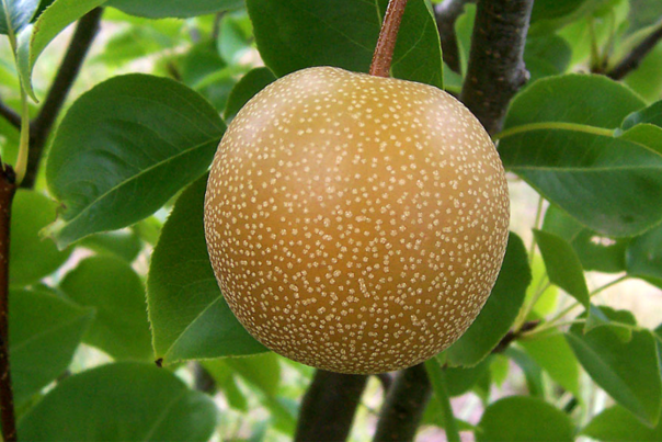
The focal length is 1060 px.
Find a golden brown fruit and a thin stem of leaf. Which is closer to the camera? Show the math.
Golden brown fruit: pixel (356, 218), depth ~ 23.2 cm
Thin stem of leaf: pixel (23, 138), depth ~ 30.3 cm
Compare the depths: 23.2 < 30.3
Closer to the camera: golden brown fruit
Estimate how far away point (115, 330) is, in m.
0.410
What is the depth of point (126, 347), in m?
0.415
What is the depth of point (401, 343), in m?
0.244
